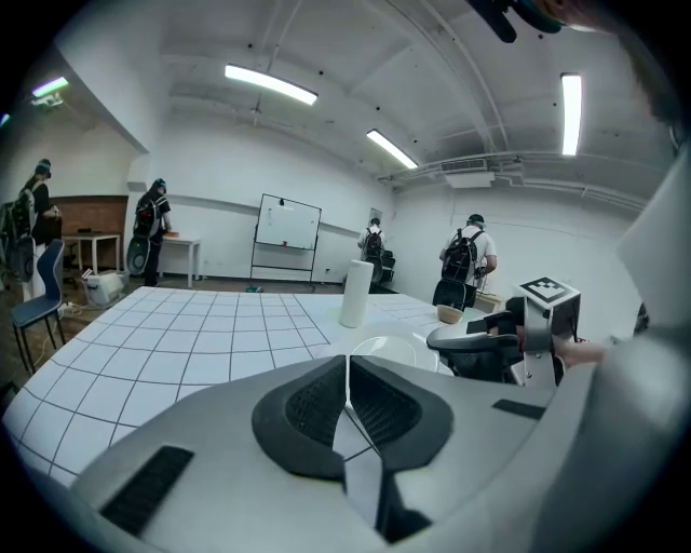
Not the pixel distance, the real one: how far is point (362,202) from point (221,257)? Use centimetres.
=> About 347.6cm, straight-line.
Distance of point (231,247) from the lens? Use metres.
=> 2.739m, roughly.
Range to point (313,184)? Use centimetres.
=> It's 324.8cm away.
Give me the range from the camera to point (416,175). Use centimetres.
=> Maybe 336.6cm.
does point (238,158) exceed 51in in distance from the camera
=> Yes.
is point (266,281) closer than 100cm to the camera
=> No.
